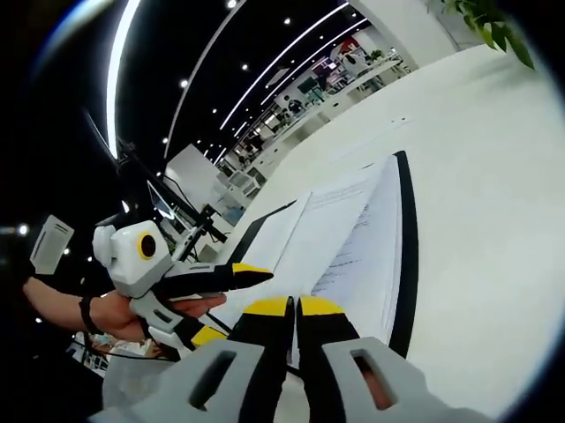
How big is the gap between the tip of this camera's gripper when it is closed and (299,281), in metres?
0.095

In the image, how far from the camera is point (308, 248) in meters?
0.256

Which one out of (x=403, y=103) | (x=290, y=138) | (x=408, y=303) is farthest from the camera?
(x=290, y=138)

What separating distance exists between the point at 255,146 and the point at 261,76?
216.2 centimetres

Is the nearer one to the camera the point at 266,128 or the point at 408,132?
the point at 408,132

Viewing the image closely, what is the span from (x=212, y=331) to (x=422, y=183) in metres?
0.263

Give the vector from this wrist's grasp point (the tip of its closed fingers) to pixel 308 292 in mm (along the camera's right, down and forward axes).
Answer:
(17, 23, 68)

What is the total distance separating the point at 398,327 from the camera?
0.103 meters

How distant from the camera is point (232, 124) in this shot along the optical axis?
17.604 ft

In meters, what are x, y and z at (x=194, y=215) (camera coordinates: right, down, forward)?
(-0.396, -0.001, 0.710)

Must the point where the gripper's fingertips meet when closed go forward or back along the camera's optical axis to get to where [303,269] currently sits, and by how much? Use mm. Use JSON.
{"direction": "forward", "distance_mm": 106}

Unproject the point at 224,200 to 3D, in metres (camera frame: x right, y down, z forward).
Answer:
(-1.542, -0.361, 4.257)

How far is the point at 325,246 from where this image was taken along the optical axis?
231 millimetres

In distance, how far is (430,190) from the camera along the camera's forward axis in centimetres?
16.5

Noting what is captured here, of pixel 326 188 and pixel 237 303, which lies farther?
pixel 326 188

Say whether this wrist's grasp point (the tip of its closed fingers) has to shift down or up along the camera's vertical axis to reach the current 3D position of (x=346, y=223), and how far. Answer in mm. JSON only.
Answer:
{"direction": "up", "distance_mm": 52}

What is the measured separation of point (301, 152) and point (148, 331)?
34.45 inches

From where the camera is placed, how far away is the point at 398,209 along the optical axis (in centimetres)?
18.2

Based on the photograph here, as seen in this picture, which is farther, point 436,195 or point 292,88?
point 292,88

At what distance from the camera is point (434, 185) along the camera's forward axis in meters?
0.164

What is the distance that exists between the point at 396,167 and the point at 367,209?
0.274 feet

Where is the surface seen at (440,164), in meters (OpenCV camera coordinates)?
(0.190, -0.065, 0.173)

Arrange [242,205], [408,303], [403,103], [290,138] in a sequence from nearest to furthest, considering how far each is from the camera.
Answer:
[408,303], [403,103], [290,138], [242,205]

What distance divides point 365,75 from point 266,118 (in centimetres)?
390.8

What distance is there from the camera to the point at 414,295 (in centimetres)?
11.2

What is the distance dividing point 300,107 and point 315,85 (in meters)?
0.886

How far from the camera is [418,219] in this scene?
0.515 feet
